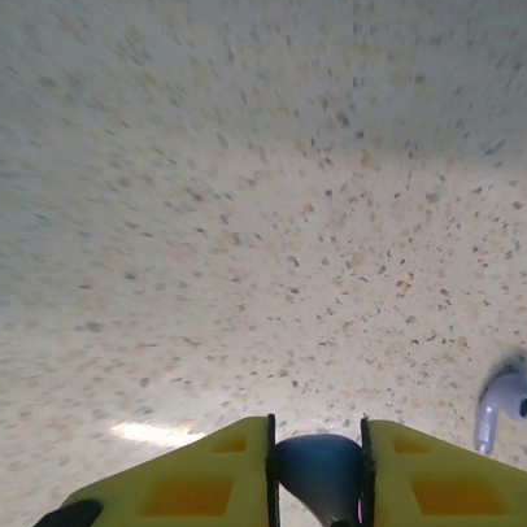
Q: Give me the fingertip distance to the lilac earbud at (322, 480).
A: 0.011 m
